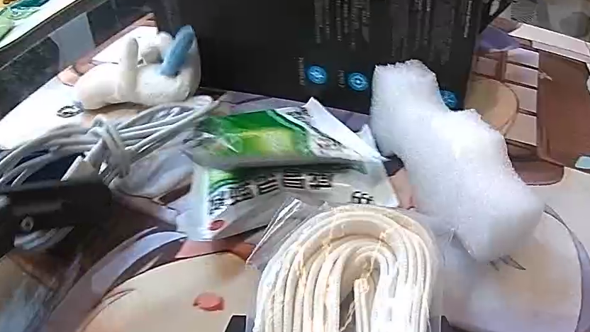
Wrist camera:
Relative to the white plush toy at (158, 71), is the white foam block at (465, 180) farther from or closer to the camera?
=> closer
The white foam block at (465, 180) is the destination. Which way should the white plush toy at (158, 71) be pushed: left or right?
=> right
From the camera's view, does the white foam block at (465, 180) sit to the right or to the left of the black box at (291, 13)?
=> right
